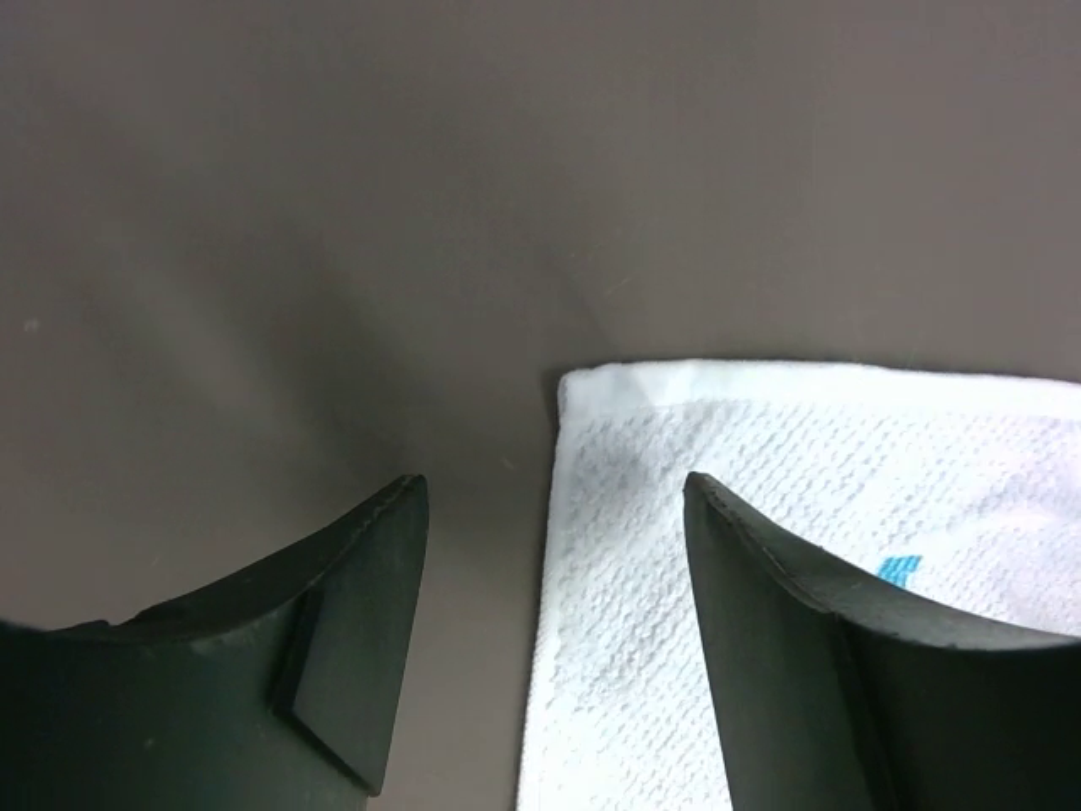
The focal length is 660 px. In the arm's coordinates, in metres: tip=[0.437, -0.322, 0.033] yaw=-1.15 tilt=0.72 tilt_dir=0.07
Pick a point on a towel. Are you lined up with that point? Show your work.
Towel: at (936, 480)
Spot straight below the gripper: (541, 477)
Offset right in the image ≈ 0.121 m
Offset up in the image ≈ -0.013 m
Image right, in the arm's axes = (cos(yaw), sin(yaw)) = (cos(-1.15), sin(-1.15)) = (0.408, -0.913)
Image up, in the arm's axes = (-sin(yaw), cos(yaw)) = (0.913, 0.408)
Move = offset right · image right + offset up · image up = 0.121 · (0.408, -0.913) + (-0.013) · (0.913, 0.408) = (0.037, -0.116) m
Target = tip + move = (0.437, -0.322) + (0.037, -0.116) = (0.474, -0.438) m
Length of the move = √(0.037² + (-0.116)²) = 0.122 m
Lined up (within 0.02 m)? 0.122 ≥ 0.02, so no
